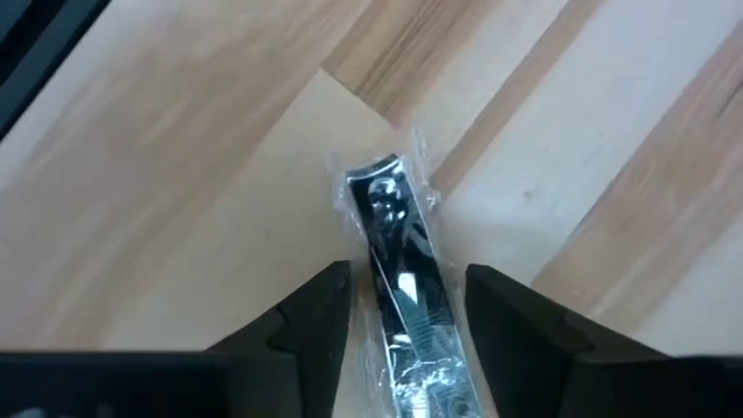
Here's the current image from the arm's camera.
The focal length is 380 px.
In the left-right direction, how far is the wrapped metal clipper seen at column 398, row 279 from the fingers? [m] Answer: left: 0.003
